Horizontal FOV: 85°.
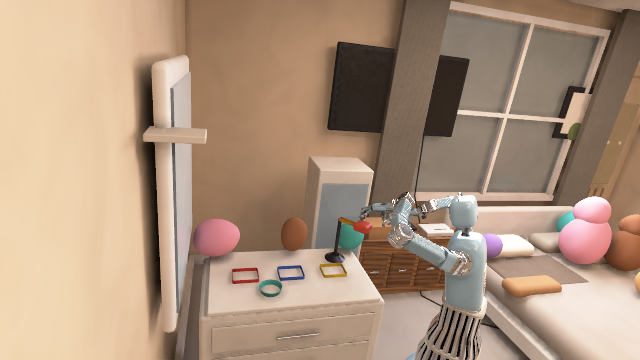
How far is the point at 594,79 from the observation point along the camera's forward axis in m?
3.734

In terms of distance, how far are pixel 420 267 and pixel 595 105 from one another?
8.309 feet

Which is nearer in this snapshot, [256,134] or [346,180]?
[346,180]

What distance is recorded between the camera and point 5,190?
428mm

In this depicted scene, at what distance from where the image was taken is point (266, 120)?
117.72 inches

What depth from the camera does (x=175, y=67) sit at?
127.1 centimetres

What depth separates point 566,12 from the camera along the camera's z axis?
3369mm

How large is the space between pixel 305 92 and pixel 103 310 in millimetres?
2449

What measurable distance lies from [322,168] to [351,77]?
896mm

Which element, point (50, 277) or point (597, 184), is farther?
point (597, 184)

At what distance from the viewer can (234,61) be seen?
2.764 m

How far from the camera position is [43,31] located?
1.684ft

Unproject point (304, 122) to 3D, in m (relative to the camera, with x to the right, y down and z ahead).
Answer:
(-0.136, -0.504, 3.082)

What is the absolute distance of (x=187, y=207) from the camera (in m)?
1.763

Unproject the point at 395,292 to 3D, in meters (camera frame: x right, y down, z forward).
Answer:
(0.686, 1.022, 3.195)

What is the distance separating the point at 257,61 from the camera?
2808 millimetres

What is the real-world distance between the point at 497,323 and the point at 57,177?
3.117 metres

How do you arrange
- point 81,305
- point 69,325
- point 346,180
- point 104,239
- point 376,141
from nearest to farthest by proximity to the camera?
1. point 69,325
2. point 81,305
3. point 104,239
4. point 346,180
5. point 376,141

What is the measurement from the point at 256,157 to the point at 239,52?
0.869 metres

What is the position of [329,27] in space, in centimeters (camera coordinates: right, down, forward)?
(7.7, -124.0, 285.8)

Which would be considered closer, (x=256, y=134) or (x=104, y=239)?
(x=104, y=239)

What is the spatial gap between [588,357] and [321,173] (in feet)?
6.701

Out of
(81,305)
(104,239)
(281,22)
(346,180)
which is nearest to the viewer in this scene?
(81,305)
